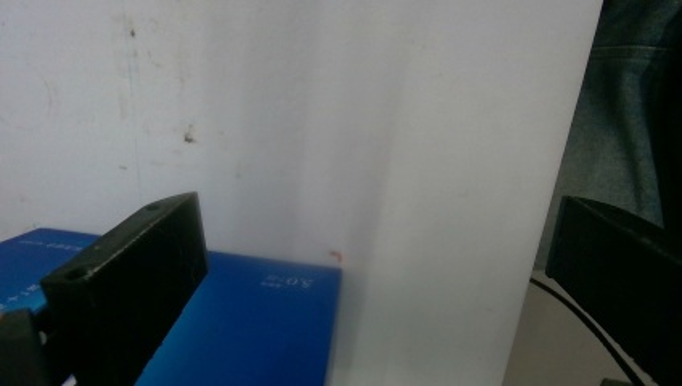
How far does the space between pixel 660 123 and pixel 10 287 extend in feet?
1.630

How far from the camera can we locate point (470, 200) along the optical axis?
0.802 ft

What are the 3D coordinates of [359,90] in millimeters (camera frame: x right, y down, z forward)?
(12, -67, 229)

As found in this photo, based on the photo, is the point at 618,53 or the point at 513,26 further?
the point at 618,53

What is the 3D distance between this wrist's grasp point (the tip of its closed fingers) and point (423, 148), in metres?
0.137

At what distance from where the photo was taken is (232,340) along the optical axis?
7.17 inches

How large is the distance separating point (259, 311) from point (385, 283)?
102mm

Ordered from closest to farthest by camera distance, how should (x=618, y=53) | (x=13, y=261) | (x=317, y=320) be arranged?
(x=317, y=320) < (x=13, y=261) < (x=618, y=53)

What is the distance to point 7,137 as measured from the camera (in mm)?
257

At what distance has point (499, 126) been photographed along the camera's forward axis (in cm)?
22.9

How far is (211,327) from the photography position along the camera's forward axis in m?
0.190

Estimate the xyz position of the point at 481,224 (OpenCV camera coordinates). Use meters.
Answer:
(0.100, 0.022, 0.249)

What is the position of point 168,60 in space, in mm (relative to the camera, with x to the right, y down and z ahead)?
(-116, -89, 233)

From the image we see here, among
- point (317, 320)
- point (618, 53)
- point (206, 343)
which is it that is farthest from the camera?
point (618, 53)

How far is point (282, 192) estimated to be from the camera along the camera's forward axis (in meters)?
0.253

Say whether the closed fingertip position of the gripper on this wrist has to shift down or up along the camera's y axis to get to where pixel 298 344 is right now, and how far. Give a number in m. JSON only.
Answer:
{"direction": "down", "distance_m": 0.072}

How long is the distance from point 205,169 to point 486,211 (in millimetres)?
203

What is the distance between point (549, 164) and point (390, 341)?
178 mm

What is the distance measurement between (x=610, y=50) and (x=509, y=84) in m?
0.178

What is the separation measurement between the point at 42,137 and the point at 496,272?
13.75 inches

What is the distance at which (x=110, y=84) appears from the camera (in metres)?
0.240

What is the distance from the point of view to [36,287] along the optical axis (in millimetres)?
199

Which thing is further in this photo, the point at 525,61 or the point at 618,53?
the point at 618,53

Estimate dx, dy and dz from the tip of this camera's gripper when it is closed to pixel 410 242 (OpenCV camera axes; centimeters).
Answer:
(4.1, 2.8, 14.3)

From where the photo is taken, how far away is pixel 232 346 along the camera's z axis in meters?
0.178

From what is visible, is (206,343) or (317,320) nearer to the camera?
(206,343)

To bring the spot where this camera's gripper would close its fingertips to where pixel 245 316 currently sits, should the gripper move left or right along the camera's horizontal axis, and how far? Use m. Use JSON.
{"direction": "left", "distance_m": 0.065}
